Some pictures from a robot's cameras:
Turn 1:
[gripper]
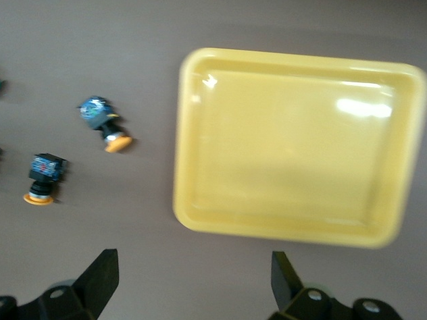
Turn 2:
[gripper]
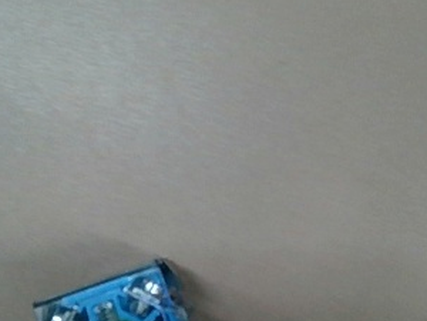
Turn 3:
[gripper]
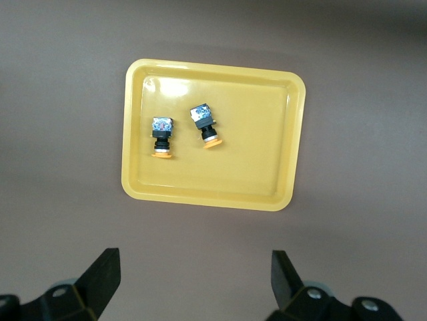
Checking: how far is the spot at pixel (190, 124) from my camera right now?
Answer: I'd say 51.4 centimeters.
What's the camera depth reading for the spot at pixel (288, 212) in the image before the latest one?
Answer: The spot at pixel (288, 212) in the image before the latest one sits about 16.1 centimeters away.
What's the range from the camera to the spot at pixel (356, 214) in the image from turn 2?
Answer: Maybe 16.1 centimeters.
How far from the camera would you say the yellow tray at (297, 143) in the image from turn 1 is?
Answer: About 39.7 centimeters.
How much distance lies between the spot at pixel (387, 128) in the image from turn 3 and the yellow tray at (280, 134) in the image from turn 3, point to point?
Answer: 21.5 centimeters
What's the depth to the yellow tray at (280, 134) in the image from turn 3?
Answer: That's 51.6 centimeters.
